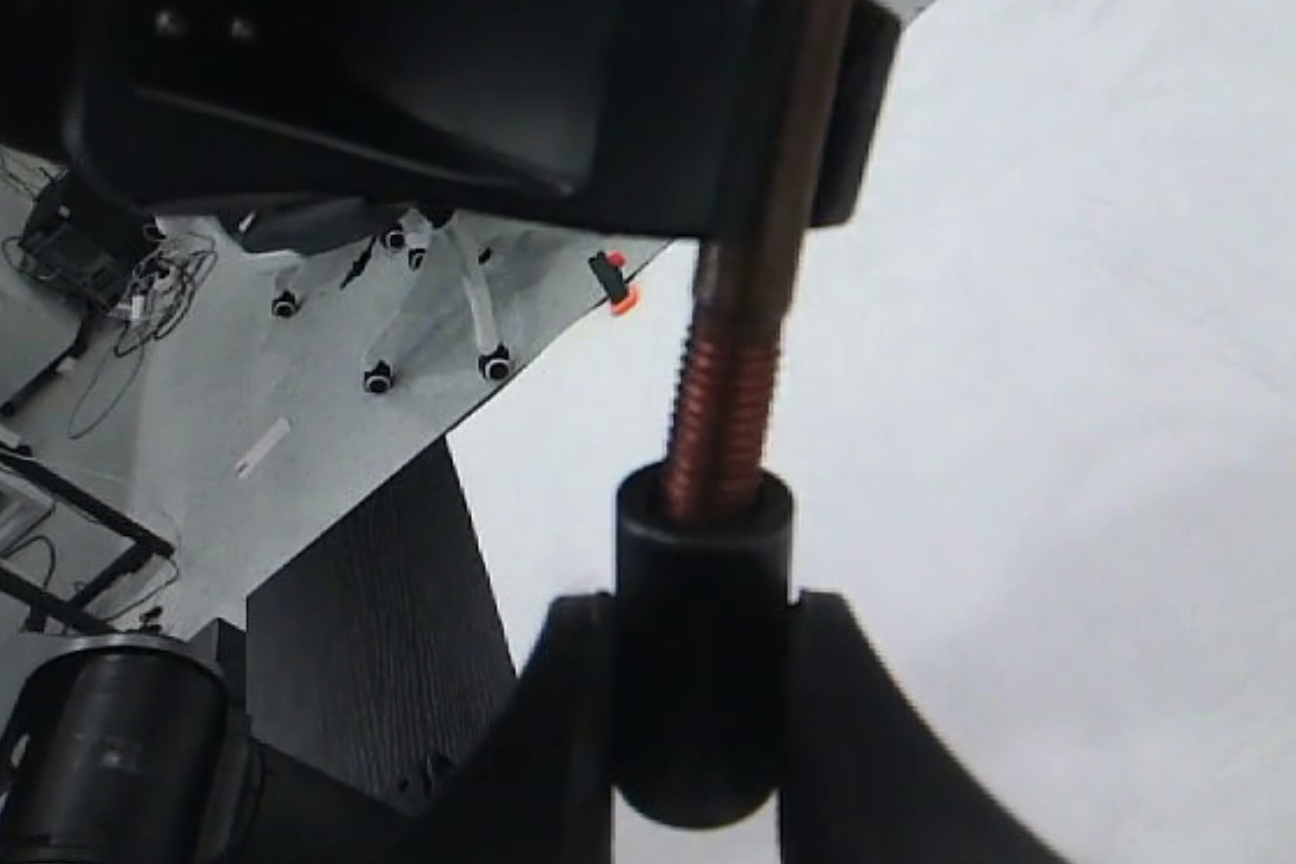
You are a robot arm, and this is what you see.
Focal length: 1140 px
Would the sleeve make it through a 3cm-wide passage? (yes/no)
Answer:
Yes.
